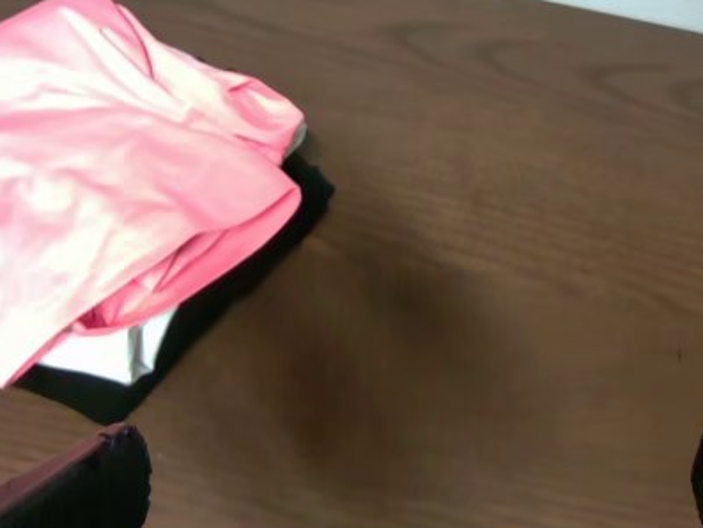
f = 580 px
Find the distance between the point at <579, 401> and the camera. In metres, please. 0.381
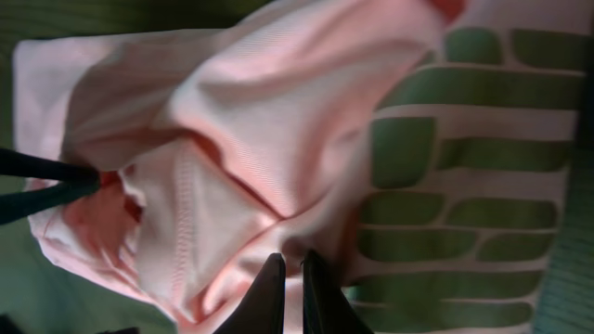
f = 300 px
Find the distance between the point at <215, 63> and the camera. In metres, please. 0.136
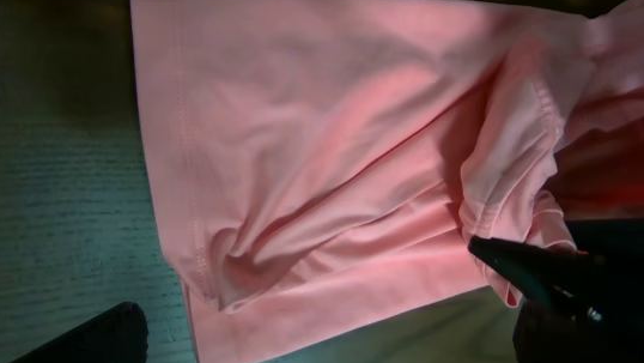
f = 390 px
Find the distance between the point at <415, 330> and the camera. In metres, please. 0.276
